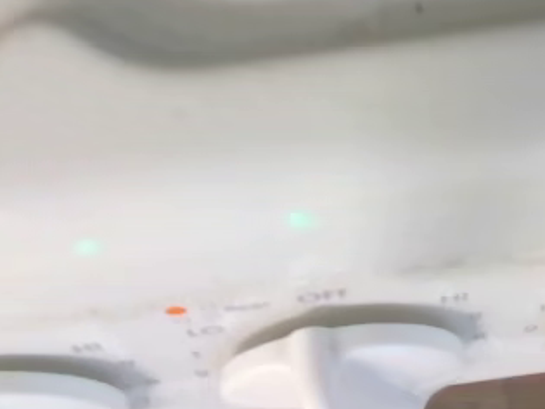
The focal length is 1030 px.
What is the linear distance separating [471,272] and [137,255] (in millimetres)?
60

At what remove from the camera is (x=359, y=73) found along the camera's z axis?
15.2 cm

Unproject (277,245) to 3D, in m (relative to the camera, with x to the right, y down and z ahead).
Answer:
(0.001, 0.006, 0.165)

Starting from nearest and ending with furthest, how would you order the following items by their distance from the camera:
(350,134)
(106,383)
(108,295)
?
(350,134)
(108,295)
(106,383)

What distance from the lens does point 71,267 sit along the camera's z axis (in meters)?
0.165

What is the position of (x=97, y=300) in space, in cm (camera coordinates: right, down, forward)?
(-2.9, 1.6, 17.6)

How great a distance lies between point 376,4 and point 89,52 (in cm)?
4.5

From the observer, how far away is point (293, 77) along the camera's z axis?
0.153 metres

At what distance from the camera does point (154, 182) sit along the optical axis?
15.5 centimetres

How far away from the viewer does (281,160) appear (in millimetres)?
154

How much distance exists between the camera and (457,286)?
190 mm

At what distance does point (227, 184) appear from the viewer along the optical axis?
155mm

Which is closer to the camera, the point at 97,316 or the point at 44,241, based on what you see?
the point at 44,241

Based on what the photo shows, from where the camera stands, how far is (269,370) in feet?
0.642

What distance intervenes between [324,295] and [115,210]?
0.047 m

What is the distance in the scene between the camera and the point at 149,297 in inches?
7.01

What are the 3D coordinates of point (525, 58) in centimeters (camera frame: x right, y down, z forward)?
(3.7, -2.2, 15.0)

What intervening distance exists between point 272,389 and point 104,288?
4.5 centimetres

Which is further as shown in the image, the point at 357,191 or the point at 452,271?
the point at 452,271

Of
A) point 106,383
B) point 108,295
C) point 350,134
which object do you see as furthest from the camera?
point 106,383

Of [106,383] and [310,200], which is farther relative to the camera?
[106,383]

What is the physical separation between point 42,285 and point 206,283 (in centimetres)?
2.6
